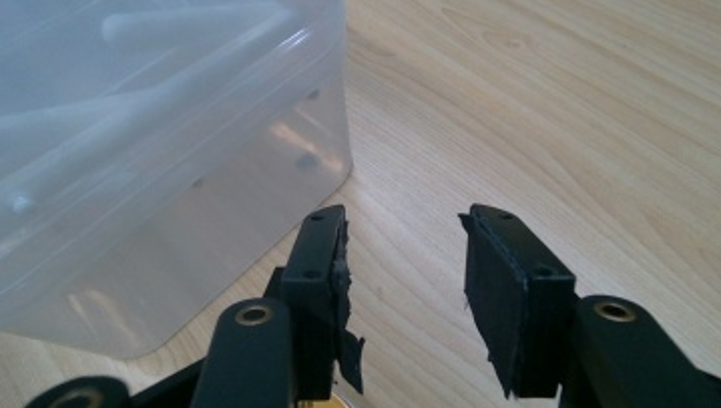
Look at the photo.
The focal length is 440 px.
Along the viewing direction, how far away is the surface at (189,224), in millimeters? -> 179
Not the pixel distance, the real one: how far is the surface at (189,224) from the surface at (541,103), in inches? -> 8.9
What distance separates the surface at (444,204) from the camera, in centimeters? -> 25.0
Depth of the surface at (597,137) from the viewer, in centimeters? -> 26.5
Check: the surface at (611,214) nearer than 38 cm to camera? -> yes
